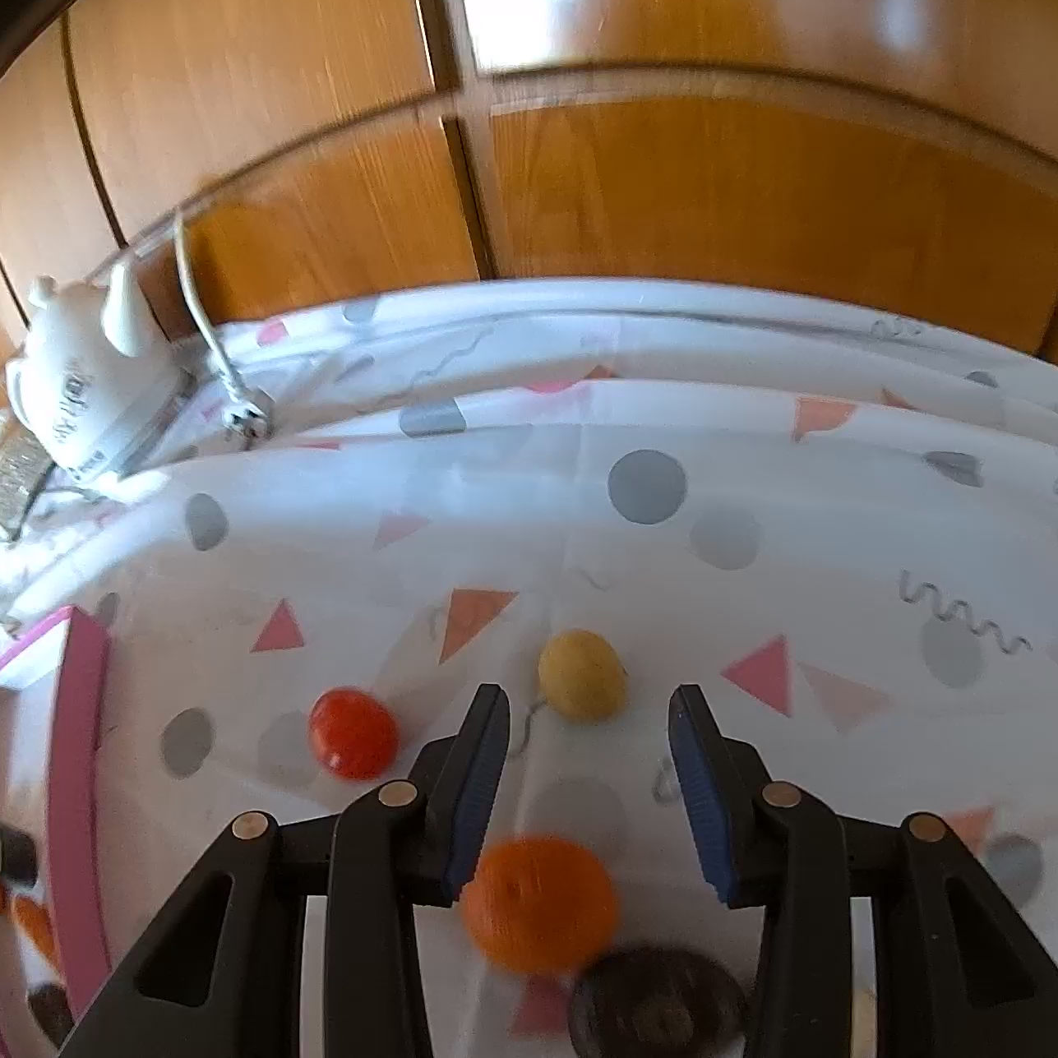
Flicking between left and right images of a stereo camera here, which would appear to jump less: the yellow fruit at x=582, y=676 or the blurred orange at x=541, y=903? the yellow fruit
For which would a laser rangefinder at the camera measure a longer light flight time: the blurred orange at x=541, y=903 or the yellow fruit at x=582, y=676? the yellow fruit
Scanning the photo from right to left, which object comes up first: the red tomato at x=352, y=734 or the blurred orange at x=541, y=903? the blurred orange
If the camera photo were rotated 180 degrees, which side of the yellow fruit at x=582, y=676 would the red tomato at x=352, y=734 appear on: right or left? right
